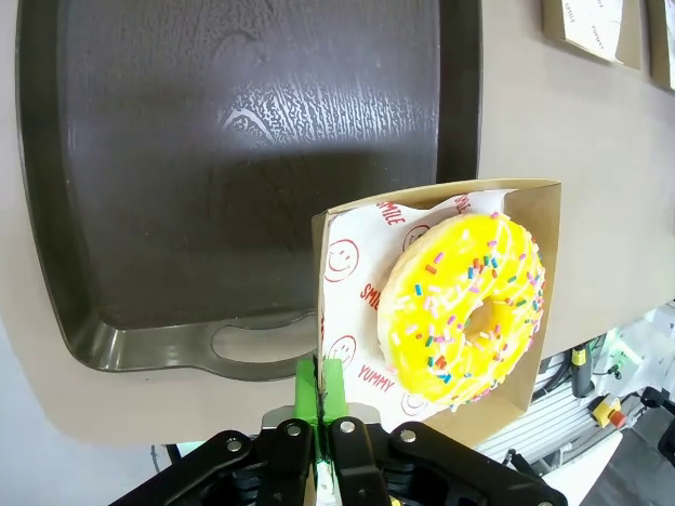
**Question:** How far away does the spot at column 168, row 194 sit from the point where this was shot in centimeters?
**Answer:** 22.4

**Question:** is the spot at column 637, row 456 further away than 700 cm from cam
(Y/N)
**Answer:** N

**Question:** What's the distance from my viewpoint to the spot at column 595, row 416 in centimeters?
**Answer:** 81.1

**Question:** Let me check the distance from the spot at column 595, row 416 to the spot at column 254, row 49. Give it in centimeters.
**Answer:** 109.3

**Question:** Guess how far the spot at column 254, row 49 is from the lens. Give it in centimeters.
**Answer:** 21.0

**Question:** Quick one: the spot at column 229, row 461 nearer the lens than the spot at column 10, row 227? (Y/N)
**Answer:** Y

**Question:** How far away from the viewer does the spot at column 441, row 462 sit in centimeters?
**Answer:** 8.2

